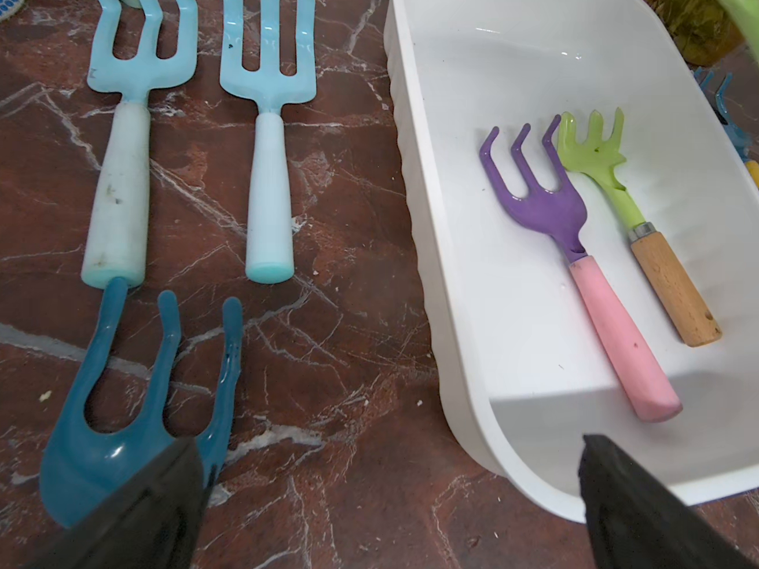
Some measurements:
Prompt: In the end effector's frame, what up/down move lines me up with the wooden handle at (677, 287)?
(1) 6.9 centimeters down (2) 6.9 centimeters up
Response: (1) 6.9 centimeters down

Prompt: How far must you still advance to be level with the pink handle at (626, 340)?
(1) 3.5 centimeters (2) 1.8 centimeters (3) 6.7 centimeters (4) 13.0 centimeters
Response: (4) 13.0 centimeters

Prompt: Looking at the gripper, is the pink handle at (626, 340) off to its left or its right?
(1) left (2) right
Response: (2) right

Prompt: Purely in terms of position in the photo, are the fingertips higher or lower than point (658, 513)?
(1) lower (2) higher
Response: (2) higher

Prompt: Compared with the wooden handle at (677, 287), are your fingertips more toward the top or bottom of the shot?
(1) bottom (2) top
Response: (1) bottom

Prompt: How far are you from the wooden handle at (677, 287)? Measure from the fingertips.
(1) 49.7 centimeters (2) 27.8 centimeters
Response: (2) 27.8 centimeters

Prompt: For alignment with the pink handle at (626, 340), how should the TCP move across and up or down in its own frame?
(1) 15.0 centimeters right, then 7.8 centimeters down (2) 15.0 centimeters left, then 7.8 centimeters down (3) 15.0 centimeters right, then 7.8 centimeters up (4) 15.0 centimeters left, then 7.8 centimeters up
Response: (1) 15.0 centimeters right, then 7.8 centimeters down

